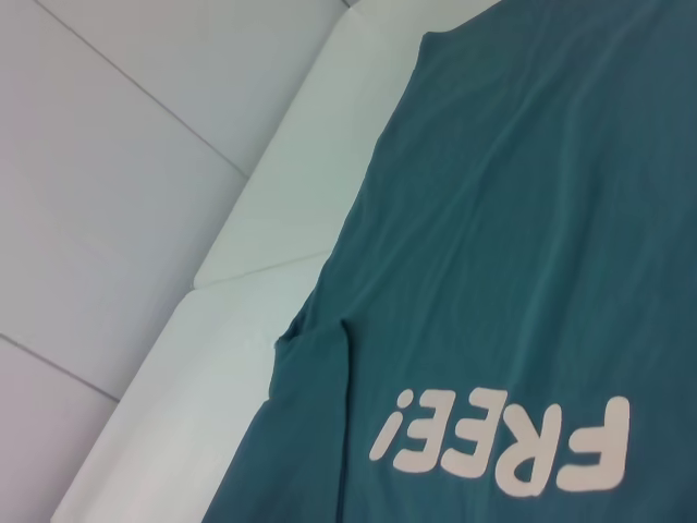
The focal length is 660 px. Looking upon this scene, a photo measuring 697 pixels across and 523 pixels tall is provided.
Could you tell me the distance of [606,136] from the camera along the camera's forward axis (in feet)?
1.45

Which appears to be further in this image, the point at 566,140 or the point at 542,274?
the point at 566,140

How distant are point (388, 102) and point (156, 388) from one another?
0.43 meters

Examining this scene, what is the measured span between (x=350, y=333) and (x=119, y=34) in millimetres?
631

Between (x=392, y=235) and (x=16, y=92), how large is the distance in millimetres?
554

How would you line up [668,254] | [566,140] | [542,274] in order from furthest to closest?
[566,140] → [542,274] → [668,254]

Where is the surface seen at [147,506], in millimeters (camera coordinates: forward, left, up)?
(620, 193, -225)

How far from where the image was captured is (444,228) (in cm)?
52.0

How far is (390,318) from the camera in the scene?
1.635ft

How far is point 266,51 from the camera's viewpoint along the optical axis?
3.477 ft

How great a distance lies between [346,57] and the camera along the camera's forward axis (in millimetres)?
1014

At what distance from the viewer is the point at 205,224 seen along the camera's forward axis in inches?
38.02

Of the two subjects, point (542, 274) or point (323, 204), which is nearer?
point (542, 274)

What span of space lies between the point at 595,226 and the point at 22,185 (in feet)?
2.30

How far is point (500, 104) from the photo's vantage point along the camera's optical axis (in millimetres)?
572

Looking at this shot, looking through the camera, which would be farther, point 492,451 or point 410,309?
point 410,309

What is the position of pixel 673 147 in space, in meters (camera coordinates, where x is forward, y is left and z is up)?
(0.393, -0.188, 0.069)

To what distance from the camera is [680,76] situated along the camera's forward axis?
425 millimetres

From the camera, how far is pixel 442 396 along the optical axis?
1.344 ft

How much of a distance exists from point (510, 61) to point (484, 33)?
9.7cm

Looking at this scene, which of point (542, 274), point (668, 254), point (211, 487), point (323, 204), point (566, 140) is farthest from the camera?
point (323, 204)

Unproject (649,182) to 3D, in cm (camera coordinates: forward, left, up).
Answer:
(38.9, -17.2, 4.8)

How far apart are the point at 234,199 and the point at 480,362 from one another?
669 millimetres
